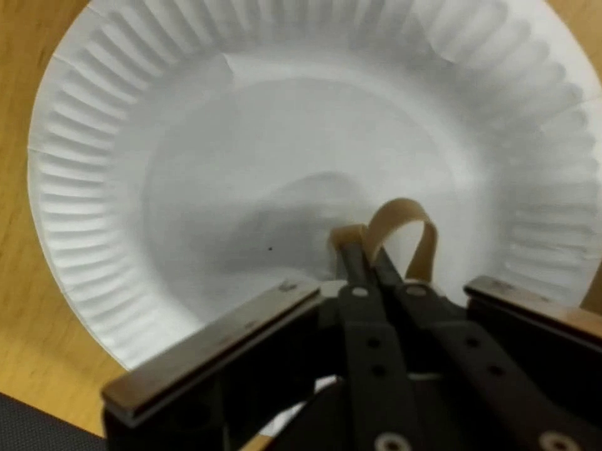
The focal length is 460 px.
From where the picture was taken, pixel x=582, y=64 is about fifteen centimetres away.
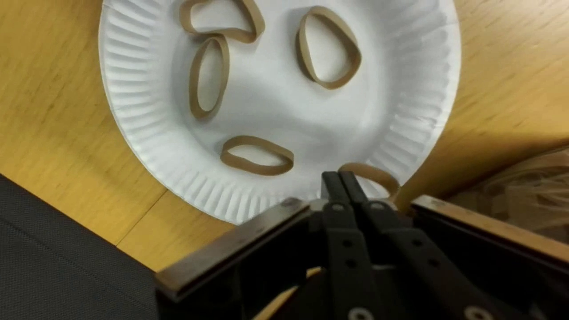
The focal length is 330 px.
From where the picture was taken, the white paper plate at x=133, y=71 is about twenty-two centimetres away.
